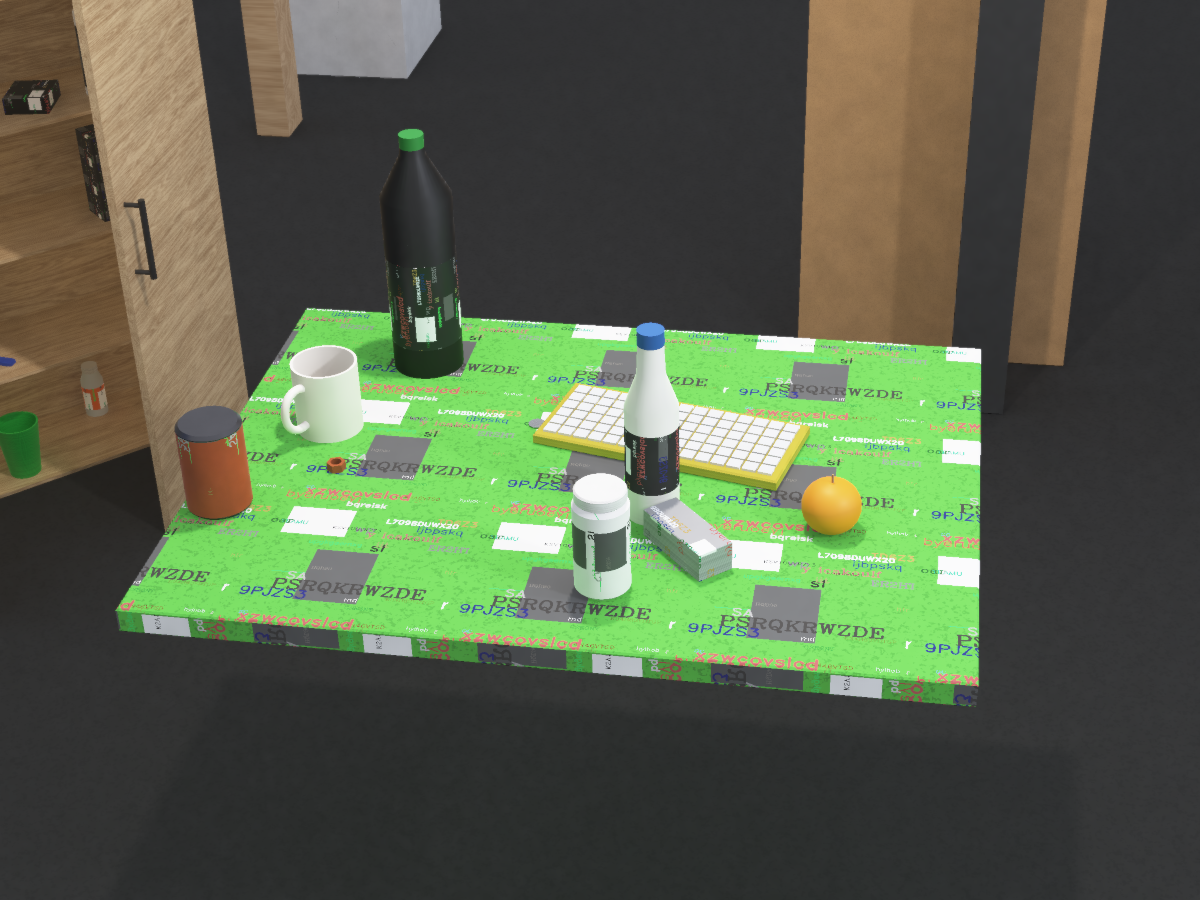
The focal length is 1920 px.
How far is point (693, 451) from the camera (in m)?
2.222
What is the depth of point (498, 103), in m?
5.050
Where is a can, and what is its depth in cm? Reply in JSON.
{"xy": [213, 462], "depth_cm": 211.2}
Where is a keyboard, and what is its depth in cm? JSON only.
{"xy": [701, 437], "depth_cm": 224.8}
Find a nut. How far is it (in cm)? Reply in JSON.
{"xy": [336, 465], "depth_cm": 222.8}
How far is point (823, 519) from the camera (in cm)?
207.0
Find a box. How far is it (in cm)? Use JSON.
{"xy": [687, 539], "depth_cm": 204.0}
